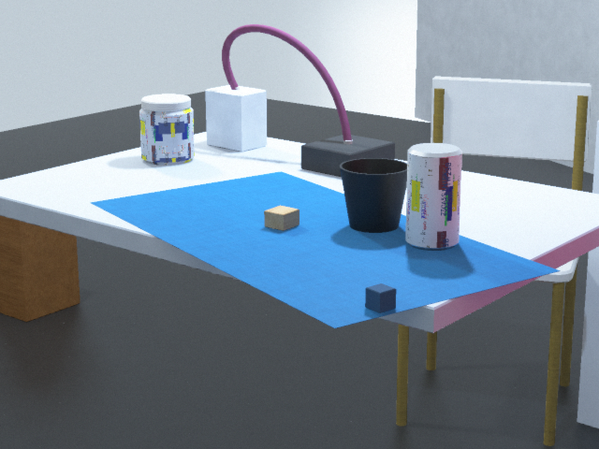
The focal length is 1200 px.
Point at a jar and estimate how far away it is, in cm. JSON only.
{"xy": [167, 129], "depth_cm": 187.8}
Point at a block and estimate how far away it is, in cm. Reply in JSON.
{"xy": [281, 218], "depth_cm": 154.3}
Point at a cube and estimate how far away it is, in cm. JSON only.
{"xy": [380, 297], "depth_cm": 125.0}
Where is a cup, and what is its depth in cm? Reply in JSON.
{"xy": [374, 193], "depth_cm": 151.2}
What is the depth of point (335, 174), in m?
1.826
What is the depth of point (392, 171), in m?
1.579
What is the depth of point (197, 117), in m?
7.078
